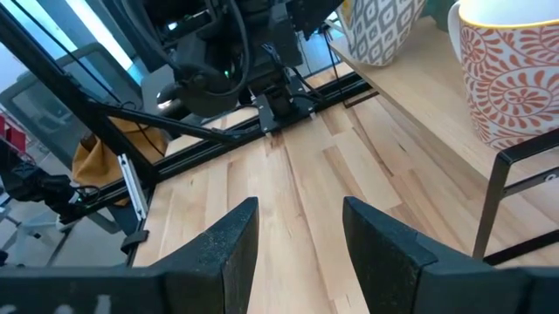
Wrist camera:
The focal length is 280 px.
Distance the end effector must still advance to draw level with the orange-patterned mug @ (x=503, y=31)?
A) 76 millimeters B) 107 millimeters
A) 76 millimeters

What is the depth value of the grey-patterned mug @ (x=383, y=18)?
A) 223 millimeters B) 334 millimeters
B) 334 millimeters

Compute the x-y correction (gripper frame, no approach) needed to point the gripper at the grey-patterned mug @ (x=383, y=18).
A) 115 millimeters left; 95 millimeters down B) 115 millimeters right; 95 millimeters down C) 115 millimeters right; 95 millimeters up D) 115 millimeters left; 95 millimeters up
C) 115 millimeters right; 95 millimeters up

